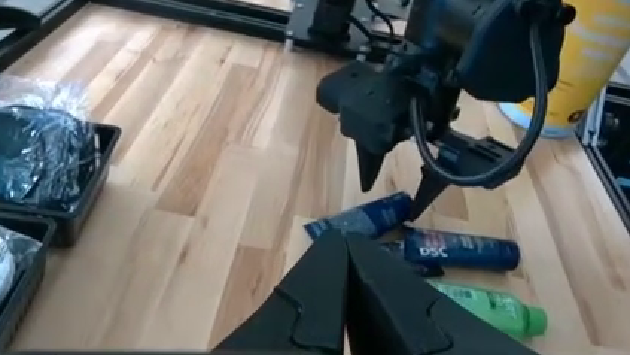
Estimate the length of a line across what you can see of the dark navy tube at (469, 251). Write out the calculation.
Real span ≈ 10.7 cm
Endpoints: (404, 245), (518, 256)
Span in the image = √((518 - 404)² + (256 - 245)²) = 115 px
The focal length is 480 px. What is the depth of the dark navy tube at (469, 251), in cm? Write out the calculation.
Distance from the camera = focal length · real span / span in the image = 480 · 10.7 / 115 = 44.7 cm
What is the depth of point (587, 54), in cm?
58.1
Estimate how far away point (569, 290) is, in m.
0.45
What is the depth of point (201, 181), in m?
0.48
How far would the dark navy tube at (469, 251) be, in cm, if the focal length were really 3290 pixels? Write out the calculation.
Distance from the camera = focal length · real span / span in the image = 3290 · 10.7 / 115 = 306.1 cm
